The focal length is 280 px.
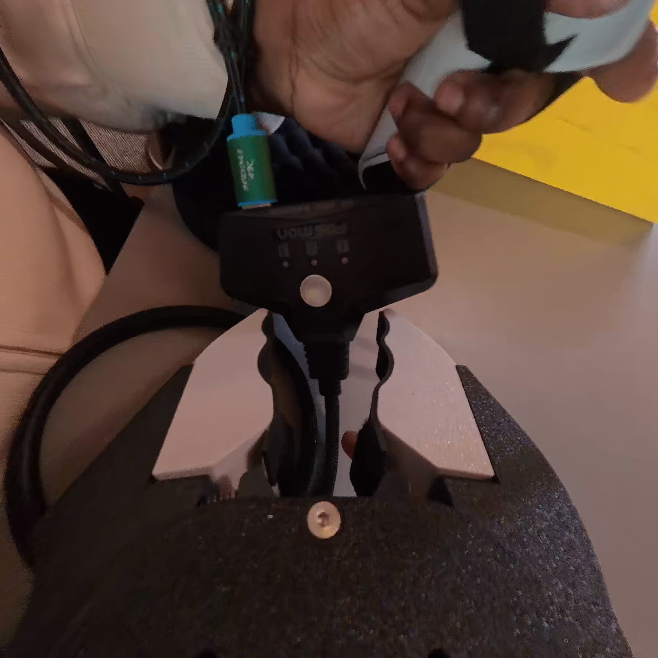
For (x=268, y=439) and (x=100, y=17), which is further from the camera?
(x=100, y=17)

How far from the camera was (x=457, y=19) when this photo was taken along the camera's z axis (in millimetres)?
89

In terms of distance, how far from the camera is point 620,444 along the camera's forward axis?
213mm

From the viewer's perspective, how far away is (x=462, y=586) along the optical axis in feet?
0.140

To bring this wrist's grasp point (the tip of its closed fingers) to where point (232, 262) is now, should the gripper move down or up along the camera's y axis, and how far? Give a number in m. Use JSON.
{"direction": "up", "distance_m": 0.020}

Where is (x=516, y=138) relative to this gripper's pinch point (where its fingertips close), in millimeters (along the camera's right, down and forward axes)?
(144, -136, 65)

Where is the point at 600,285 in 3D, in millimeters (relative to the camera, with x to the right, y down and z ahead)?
(241, -38, 245)

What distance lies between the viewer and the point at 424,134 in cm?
10.9

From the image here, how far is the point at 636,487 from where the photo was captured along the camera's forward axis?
0.686 ft

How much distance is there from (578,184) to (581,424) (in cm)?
20.7

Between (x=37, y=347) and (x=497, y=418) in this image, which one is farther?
(x=37, y=347)

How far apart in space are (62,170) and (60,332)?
0.167 m

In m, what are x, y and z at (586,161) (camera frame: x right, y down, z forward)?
(0.206, -0.134, 0.220)

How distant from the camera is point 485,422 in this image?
7.3cm

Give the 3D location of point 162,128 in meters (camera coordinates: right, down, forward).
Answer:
(-0.095, -0.114, 0.157)

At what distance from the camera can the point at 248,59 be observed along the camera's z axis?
0.398ft

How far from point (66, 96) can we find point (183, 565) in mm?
203

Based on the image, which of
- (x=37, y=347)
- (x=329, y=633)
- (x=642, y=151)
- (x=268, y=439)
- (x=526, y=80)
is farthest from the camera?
(x=642, y=151)

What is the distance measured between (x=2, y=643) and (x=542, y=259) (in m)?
0.372

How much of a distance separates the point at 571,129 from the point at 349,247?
21.6cm

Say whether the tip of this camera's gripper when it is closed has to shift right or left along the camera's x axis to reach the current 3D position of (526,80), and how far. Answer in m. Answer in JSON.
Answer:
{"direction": "right", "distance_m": 0.071}

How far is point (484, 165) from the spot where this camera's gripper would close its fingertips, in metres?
0.209

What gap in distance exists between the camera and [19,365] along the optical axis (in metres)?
0.119

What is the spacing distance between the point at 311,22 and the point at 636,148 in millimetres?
255

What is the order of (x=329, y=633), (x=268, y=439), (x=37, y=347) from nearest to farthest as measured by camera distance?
(x=329, y=633) < (x=268, y=439) < (x=37, y=347)

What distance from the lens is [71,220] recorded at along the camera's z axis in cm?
16.0
